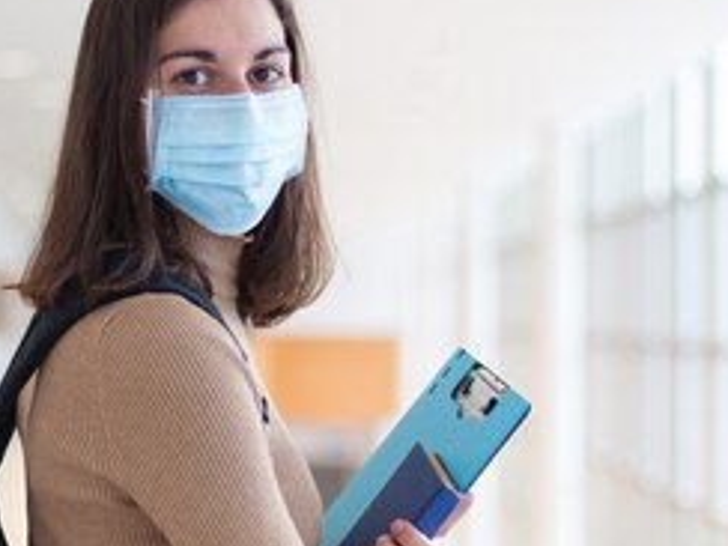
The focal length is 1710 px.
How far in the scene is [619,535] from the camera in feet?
53.1

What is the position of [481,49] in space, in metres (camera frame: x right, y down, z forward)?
(0.82, -1.56, 12.22)

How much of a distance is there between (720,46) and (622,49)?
67cm

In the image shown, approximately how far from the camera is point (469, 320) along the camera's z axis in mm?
24809

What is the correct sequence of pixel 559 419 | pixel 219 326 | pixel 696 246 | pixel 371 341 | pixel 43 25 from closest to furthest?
pixel 219 326
pixel 43 25
pixel 696 246
pixel 559 419
pixel 371 341

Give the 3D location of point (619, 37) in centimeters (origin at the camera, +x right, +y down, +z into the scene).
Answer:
(166, -153, 1147)

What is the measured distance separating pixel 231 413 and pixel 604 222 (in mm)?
15706

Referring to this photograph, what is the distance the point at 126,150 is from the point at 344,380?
25.4 metres

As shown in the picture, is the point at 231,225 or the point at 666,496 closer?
the point at 231,225

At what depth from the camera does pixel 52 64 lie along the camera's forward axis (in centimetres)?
1263

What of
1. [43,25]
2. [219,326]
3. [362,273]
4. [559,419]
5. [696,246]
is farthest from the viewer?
[362,273]

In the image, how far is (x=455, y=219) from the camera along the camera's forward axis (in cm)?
2947

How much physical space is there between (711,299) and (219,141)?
11.3 metres

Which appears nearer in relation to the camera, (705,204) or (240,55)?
(240,55)

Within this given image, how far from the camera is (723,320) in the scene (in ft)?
40.6

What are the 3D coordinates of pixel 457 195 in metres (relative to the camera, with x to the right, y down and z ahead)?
(1.36, -1.12, 25.30)

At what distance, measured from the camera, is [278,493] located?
1.44 m

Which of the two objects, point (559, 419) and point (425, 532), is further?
point (559, 419)

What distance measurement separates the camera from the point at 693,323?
13.3 meters

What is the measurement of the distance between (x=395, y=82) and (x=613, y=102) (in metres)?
2.05

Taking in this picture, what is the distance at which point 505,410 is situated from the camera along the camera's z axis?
1.64 metres

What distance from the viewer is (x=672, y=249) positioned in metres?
13.7

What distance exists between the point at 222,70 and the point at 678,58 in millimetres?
11043
